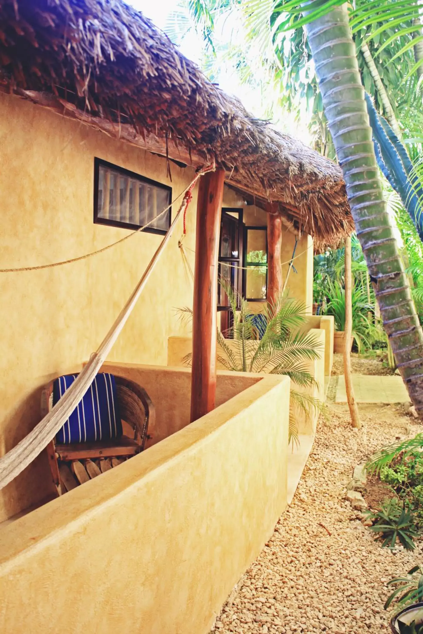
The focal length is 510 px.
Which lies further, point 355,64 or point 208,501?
point 208,501

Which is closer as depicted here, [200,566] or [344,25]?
[344,25]

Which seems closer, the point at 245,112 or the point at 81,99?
the point at 81,99

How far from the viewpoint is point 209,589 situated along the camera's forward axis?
78.4 inches

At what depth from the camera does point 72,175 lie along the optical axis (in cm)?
313

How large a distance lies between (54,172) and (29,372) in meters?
1.16

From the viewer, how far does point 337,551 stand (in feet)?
8.86

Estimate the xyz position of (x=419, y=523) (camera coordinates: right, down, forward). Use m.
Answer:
(1.20, 1.19, 2.95)

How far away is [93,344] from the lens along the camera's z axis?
3.40m

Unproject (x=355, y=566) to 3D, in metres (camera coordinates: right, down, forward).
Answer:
(0.72, 1.25, 2.56)

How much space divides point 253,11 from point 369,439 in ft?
12.4

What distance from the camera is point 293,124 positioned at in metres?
7.75

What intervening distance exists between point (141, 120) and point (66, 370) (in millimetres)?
1551

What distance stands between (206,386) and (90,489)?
4.95 feet

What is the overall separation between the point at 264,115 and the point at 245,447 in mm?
7710

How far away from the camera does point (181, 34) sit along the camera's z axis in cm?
1318

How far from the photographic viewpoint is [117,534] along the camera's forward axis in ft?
4.60

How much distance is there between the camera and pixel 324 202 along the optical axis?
189 inches

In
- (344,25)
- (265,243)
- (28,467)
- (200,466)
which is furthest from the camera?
(265,243)

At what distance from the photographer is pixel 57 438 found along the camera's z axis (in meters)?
2.75

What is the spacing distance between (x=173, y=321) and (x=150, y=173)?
1324 mm

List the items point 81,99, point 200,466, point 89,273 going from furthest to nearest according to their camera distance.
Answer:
point 89,273 > point 81,99 > point 200,466

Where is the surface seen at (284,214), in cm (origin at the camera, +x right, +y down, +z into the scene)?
(85, -119, 593)
